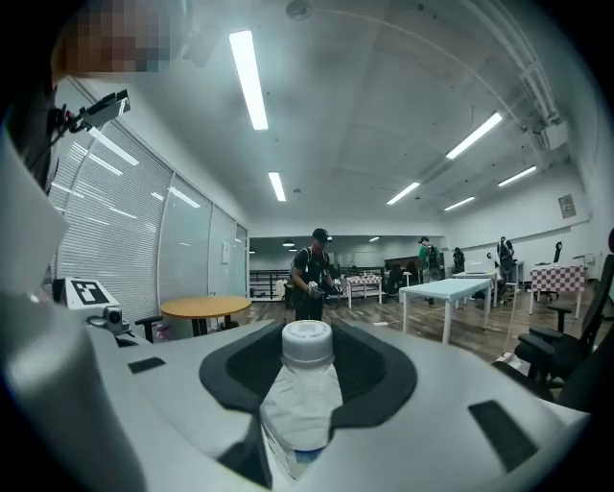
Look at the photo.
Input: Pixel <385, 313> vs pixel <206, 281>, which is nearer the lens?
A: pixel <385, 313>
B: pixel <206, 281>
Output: B
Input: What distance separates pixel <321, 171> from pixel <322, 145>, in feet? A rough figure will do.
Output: 3 feet
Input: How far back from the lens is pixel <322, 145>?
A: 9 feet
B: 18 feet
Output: A
